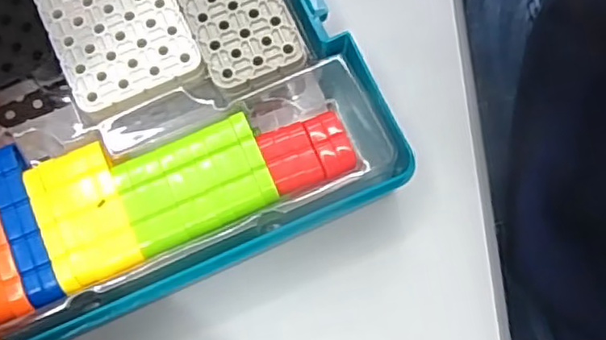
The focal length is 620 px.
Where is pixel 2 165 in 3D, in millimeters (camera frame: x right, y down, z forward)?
(-112, -2, 229)

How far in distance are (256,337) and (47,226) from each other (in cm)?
9.4

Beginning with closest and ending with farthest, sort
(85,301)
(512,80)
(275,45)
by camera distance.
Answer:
1. (85,301)
2. (275,45)
3. (512,80)

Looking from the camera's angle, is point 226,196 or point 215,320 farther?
point 215,320

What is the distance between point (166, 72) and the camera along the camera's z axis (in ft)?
0.782

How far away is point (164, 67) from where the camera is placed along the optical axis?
9.40 inches

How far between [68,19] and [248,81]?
75 mm

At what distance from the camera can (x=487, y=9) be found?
1.470ft

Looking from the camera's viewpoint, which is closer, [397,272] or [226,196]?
[226,196]

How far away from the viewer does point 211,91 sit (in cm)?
23.9

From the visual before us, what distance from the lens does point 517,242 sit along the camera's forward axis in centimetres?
37.7

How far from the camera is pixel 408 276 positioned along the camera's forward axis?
0.263 metres

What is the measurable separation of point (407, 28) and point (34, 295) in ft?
0.657

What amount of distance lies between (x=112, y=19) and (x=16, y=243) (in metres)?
0.093

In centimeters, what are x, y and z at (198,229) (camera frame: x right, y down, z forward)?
(-3.9, 2.2, 22.6)

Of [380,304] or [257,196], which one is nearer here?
[257,196]

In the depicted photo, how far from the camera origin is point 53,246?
0.723 ft

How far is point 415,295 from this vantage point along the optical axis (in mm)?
263

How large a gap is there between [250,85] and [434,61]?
0.100 m

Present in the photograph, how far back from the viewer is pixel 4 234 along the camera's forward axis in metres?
0.221

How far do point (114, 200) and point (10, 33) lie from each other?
0.080m

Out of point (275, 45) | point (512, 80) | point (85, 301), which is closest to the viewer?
point (85, 301)

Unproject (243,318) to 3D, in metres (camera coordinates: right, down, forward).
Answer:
(-0.025, 0.062, 0.256)
